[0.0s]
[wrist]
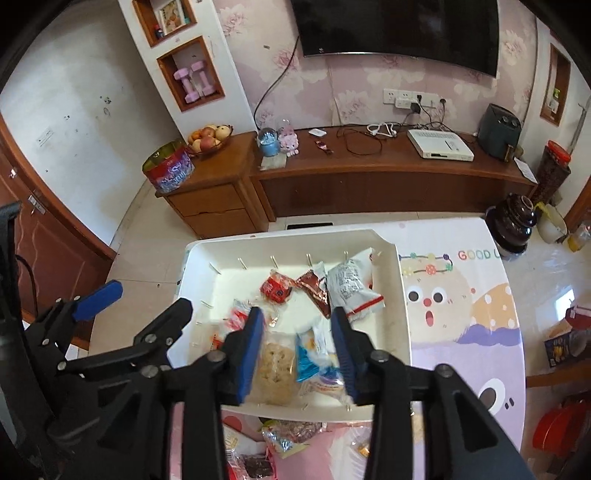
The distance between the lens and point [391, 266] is 28.4 cm.
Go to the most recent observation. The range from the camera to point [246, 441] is 23.8 cm.
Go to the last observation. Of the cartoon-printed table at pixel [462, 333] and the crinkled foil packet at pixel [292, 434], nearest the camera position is the crinkled foil packet.
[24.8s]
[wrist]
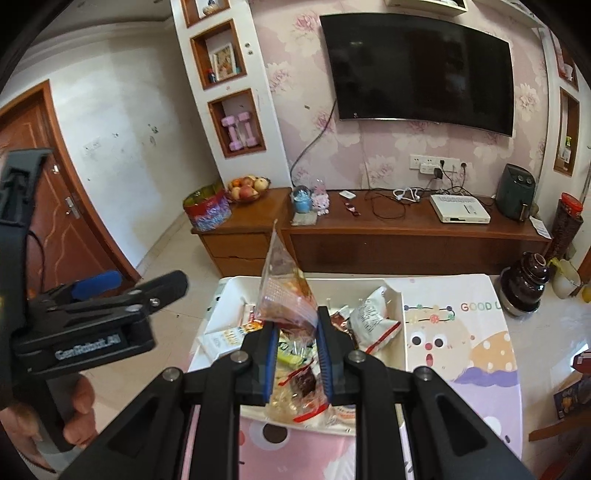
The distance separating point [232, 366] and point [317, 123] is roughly 130.4 cm.
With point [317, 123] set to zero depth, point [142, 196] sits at 64.1 cm.
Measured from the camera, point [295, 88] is 98.7 cm away.
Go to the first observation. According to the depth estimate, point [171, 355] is 26.1 cm from the camera.
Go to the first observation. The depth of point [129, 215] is 170.5 cm.
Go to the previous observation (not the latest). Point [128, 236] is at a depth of 163.5 cm.
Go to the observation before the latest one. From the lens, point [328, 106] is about 104.6 cm away.
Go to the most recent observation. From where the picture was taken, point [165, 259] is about 186.1 cm away.
